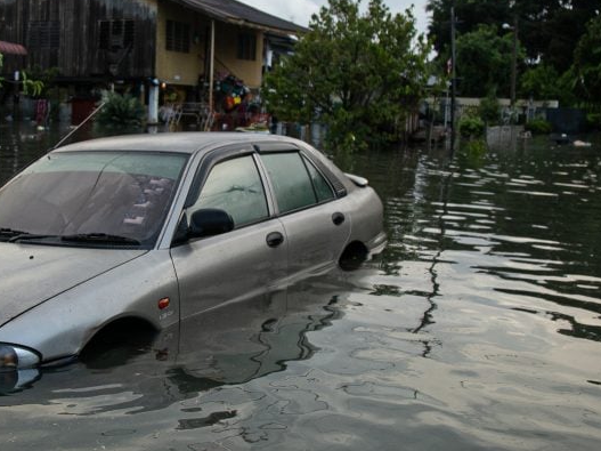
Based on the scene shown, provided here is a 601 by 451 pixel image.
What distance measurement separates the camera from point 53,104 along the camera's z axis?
35522 millimetres

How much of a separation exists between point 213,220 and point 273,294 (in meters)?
1.13

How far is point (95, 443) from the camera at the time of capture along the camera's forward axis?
370 centimetres

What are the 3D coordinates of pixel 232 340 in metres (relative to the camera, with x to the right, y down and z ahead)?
(-0.43, 0.71, 5.23)

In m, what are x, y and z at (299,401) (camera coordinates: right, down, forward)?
(-0.01, 0.91, 4.48)

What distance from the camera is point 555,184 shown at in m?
18.3

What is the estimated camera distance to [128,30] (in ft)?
114

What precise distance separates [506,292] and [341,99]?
20435 mm

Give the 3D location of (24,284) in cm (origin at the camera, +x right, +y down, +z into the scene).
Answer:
(-144, 31, 428)

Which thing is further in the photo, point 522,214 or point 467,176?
point 467,176

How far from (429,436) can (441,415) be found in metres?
0.32

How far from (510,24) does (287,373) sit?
77.2 m

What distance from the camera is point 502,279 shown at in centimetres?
813

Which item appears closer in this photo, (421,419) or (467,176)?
(421,419)

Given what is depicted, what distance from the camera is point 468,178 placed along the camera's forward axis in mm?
18994

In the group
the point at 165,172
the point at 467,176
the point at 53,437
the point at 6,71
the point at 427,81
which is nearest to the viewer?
the point at 53,437

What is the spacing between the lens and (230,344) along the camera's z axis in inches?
204

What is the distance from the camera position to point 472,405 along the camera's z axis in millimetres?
4662

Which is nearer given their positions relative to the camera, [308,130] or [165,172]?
[165,172]

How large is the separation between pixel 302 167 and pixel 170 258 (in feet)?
7.65

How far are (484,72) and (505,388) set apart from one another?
67.5 m

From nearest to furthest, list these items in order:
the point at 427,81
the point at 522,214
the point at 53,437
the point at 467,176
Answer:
the point at 53,437 < the point at 522,214 < the point at 467,176 < the point at 427,81

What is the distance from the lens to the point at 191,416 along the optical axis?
13.5ft
